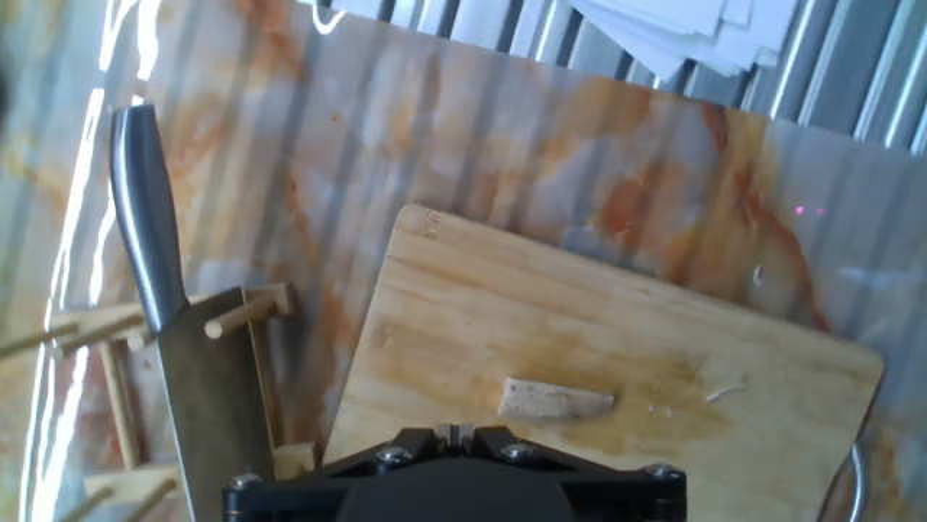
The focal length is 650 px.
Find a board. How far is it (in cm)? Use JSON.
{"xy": [497, 309], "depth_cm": 43.1}
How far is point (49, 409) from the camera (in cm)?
45.4
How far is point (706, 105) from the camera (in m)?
0.43
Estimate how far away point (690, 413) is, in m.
0.44
